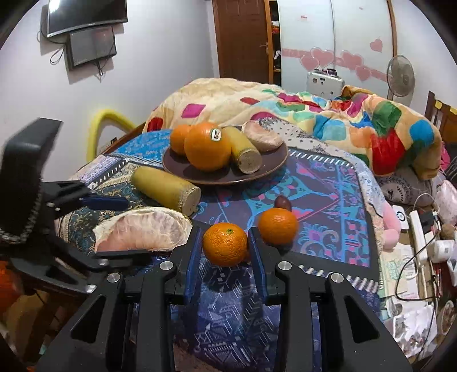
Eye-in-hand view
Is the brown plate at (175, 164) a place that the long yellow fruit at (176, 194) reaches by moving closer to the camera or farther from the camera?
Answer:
farther
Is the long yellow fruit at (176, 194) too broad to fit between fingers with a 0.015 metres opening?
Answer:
yes
